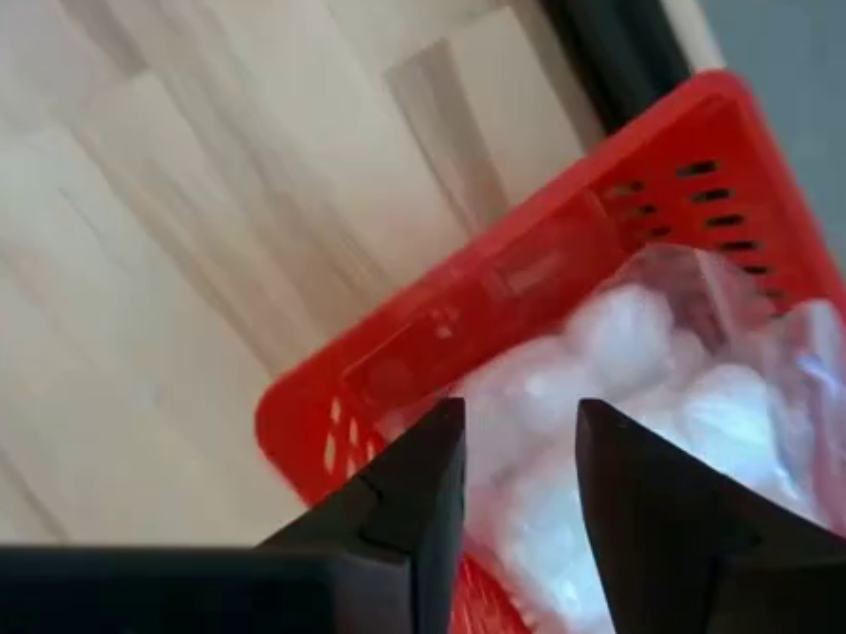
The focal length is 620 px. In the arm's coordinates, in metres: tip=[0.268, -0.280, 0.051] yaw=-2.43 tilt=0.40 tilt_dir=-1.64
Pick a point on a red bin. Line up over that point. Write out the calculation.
Red bin: at (428, 345)
Spot straight below the gripper: (438, 369)
Gap right in the image ≈ -0.003 m
Gap up in the image ≈ 0.007 m
Image right, in the arm's axes = (cos(yaw), sin(yaw)) = (cos(-2.43), sin(-2.43)) = (-0.757, -0.653)
Image up, in the arm's axes = (-sin(yaw), cos(yaw)) = (0.653, -0.757)
Move = gap right × image right + gap up × image up = -0.003 × (-0.757, -0.653) + 0.007 × (0.653, -0.757) = (0.007, -0.003) m
Goal = tip + move = (0.268, -0.280) + (0.007, -0.003) = (0.275, -0.283) m
Length of the move = √(0.007² + (-0.003)²) = 0.008 m
Lined up before the move (within 0.02 m)? 0.008 < 0.02, so yes
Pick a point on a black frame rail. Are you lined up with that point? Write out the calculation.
Black frame rail: at (616, 42)
Spot straight below the gripper: (438, 369)
Gap right in the image ≈ 0.043 m
Gap up in the image ≈ 0.086 m
Image right, in the arm's axes = (cos(yaw), sin(yaw)) = (cos(-2.43), sin(-2.43)) = (-0.757, -0.653)
Image up, in the arm's axes = (-sin(yaw), cos(yaw)) = (0.653, -0.757)
Move = gap right × image right + gap up × image up = 0.043 × (-0.757, -0.653) + 0.086 × (0.653, -0.757) = (0.024, -0.093) m
Goal = tip + move = (0.268, -0.280) + (0.024, -0.093) = (0.292, -0.373) m
Length of the move = √(0.024² + (-0.093)²) = 0.096 m
Lined up (within 0.02 m)? 0.096 ≥ 0.02, so no
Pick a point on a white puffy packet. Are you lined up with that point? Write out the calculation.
White puffy packet: at (710, 421)
Spot straight below the gripper: (438, 369)
Gap right in the image ≈ 0.049 m
Gap up in the image ≈ -0.006 m
Image right, in the arm's axes = (cos(yaw), sin(yaw)) = (cos(-2.43), sin(-2.43)) = (-0.757, -0.653)
Image up, in the arm's axes = (-sin(yaw), cos(yaw)) = (0.653, -0.757)
Move = gap right × image right + gap up × image up = 0.049 × (-0.757, -0.653) + (-0.006) × (0.653, -0.757) = (-0.041, -0.027) m
Goal = tip + move = (0.268, -0.280) + (-0.041, -0.027) = (0.227, -0.307) m
Length of the move = √((-0.041)² + (-0.027)²) = 0.049 m
Lined up (within 0.02 m)? 0.049 ≥ 0.02, so no
